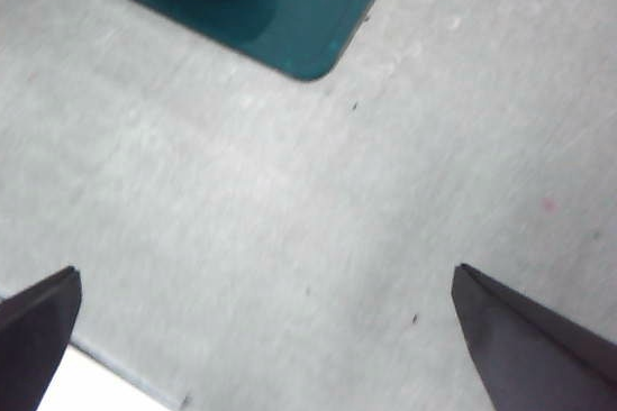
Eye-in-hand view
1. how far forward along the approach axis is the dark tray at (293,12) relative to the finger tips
34.4 centimeters
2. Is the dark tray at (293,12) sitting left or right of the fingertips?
Right
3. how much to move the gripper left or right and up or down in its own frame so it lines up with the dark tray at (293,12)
Right 2.3 centimeters; up 3.3 centimeters
